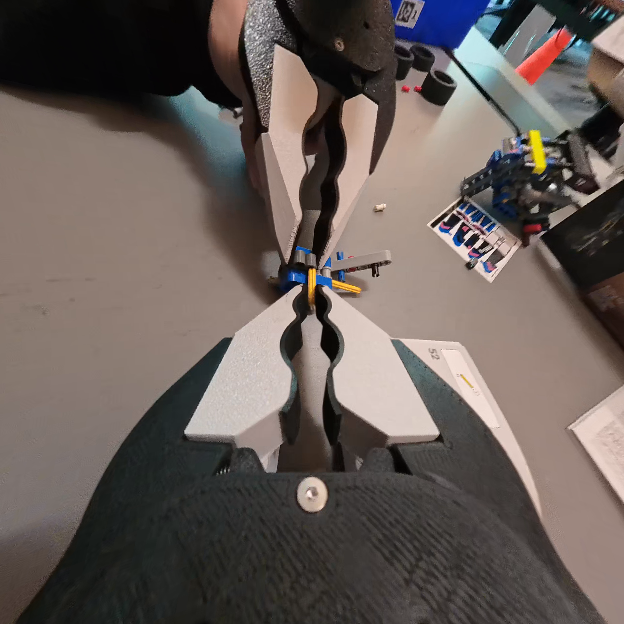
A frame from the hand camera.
How far away does the blue assembly located at (x=292, y=275) sit from the point where this was shot?

15.1 cm

Is it the partly built model located at (x=533, y=175) or the spot at (x=21, y=269) that's farther from the camera?

the partly built model located at (x=533, y=175)

So how far away from us is the small white pin located at (x=380, y=207) in this picture?

23.7 cm

Measure how much further back the sticker sheet located at (x=473, y=243) is relative to the spot at (x=316, y=506).

20.3 cm

depth from camera for the spot at (x=90, y=452)

12.0 cm

Tell which is farther away: the spot at (x=54, y=478) or the spot at (x=214, y=303).

the spot at (x=214, y=303)

Depth of the spot at (x=311, y=204) from the viewer?

18.7 cm

